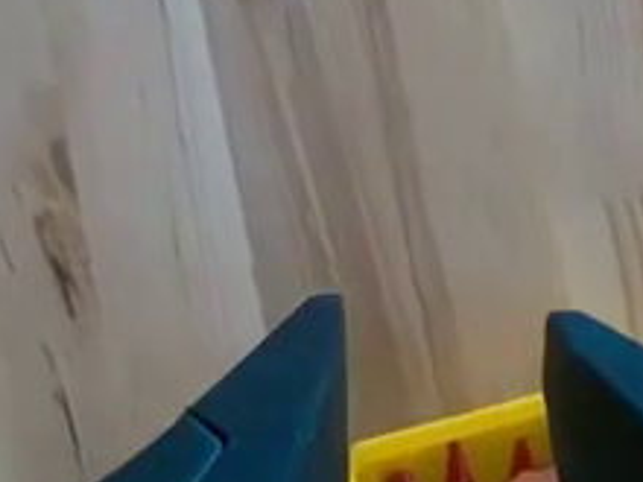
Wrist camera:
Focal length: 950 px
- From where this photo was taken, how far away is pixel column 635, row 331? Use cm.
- 27.7 centimetres
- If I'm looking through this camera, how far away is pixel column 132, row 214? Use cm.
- 27.2 centimetres
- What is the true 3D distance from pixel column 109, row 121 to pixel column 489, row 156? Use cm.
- 11.0 centimetres
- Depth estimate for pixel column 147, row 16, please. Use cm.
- 27.4 centimetres
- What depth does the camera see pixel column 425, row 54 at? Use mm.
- 278 millimetres
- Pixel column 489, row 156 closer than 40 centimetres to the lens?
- yes
